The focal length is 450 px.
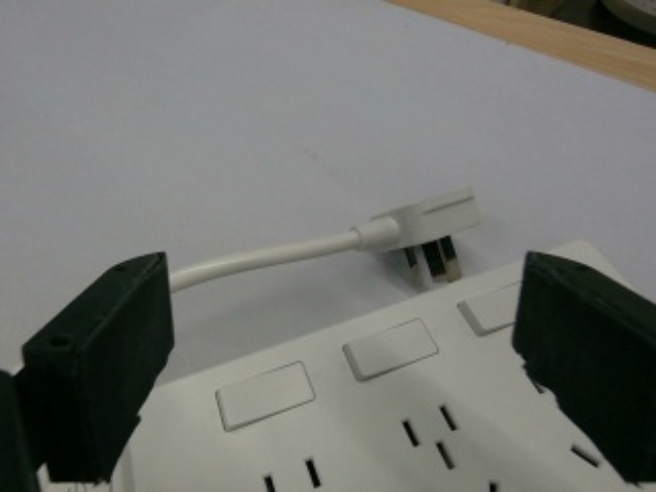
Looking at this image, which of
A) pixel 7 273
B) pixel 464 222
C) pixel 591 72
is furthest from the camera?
pixel 591 72

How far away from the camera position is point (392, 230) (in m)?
0.176

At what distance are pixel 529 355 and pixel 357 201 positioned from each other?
138 millimetres

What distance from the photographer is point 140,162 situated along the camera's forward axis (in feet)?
0.800

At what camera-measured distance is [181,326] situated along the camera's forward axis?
181 mm

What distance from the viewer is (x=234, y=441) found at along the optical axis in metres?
0.131

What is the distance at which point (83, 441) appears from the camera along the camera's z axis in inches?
2.57

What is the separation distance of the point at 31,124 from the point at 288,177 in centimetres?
17.1

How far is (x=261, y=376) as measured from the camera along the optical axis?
0.144 metres

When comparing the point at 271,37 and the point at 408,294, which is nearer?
the point at 408,294

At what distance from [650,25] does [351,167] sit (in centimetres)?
163.5

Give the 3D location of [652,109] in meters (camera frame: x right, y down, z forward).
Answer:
(0.187, -0.079, 0.265)

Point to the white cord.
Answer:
(271,255)

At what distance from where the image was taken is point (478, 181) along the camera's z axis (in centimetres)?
23.2

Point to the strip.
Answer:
(404,408)

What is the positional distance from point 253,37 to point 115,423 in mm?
314

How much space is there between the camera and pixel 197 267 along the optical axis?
0.147 metres

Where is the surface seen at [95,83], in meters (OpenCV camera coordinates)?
(-0.158, -0.111, 0.293)

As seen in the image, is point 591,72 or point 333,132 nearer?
point 333,132
